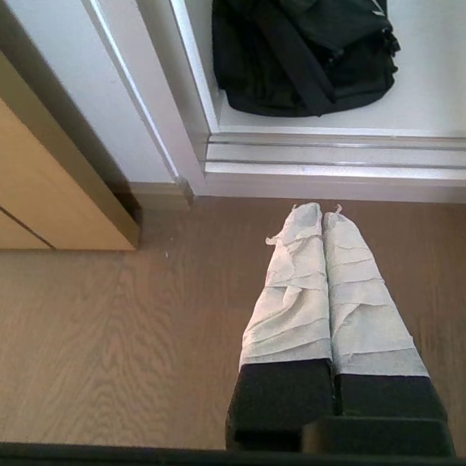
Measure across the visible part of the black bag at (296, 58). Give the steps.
True size ≈ 33.8 cm
Edge pixels: (213, 58), (391, 58)
Apparent size = 391 − 213 = 178 px
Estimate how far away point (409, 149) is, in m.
0.779
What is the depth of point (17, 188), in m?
0.569
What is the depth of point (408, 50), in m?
0.862
